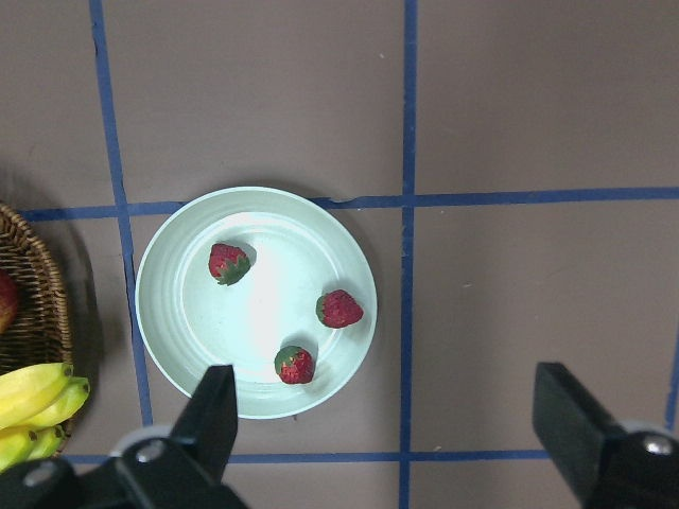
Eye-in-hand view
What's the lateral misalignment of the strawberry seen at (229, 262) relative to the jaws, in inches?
Roughly 4.3 inches left.
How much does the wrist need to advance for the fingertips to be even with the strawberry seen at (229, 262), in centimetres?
Looks like 22.8 centimetres.
